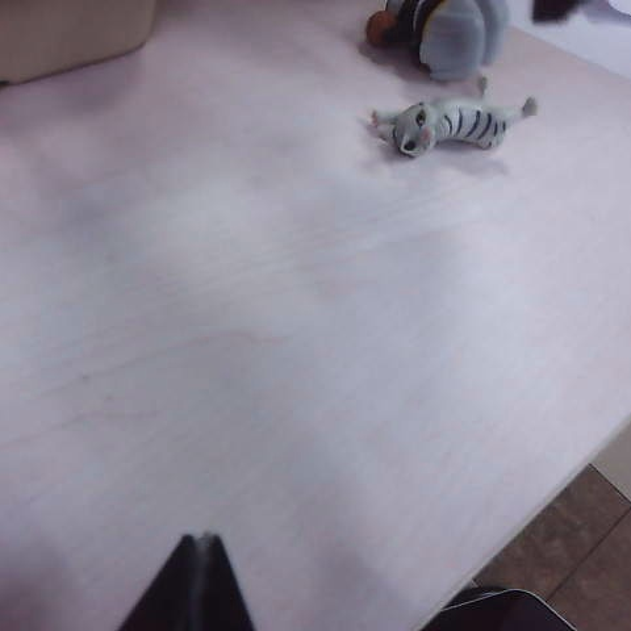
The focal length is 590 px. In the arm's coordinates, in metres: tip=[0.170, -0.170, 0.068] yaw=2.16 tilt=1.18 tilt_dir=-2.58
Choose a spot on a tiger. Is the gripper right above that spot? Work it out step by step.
Tiger: pixel (448, 125)
Spot straight below the gripper: (203, 628)
Error right in the picture ≈ 0.081 m
Error up in the picture ≈ 0.174 m
Picture right, in the arm's axes = (cos(yaw), sin(yaw)) = (cos(2.16), sin(2.16)) = (-0.556, 0.831)
Picture up, in the arm's axes = (-sin(yaw), cos(yaw)) = (-0.831, -0.556)
Move = error right × picture right + error up × picture up = 0.081 × (-0.556, 0.831) + 0.174 × (-0.831, -0.556) = (-0.190, -0.029) m
New position = tip + move = (0.170, -0.170) + (-0.190, -0.029) = (-0.020, -0.199) m
Distance to move = √((-0.190)² + (-0.029)²) = 0.192 m
Lined up (within 0.02 m)? 0.192 ≥ 0.02, so no
